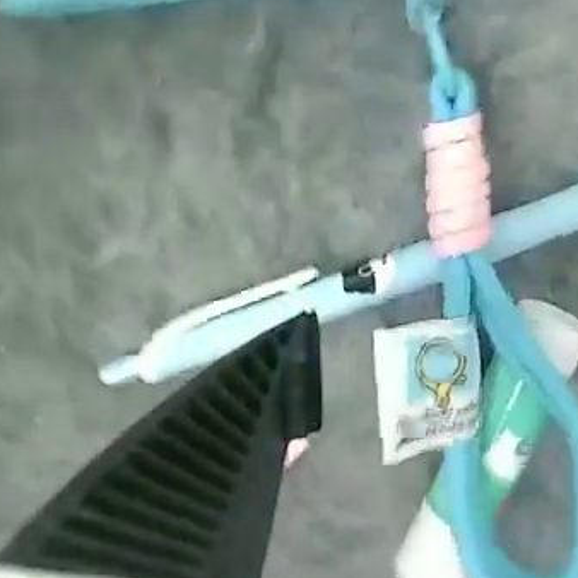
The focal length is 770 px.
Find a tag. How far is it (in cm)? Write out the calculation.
Position in the image: (431, 392)
Edges: (424, 322), (433, 450)
Size in pixels = sqrt((433 - 424)**2 + (450 - 322)**2) = 128 px
Real size ~ 3.3 cm
Distance = focal length * real size / size in pixels = 770 * 3.3 / 128 = 19.9 cm
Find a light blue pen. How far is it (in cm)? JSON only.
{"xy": [389, 272], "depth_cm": 19.5}
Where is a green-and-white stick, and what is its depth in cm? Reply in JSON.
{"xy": [491, 477], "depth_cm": 19.7}
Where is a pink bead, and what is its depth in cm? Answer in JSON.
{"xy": [457, 187], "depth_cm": 17.8}
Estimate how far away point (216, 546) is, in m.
0.085
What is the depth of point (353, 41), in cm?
18.7
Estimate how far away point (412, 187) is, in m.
0.195
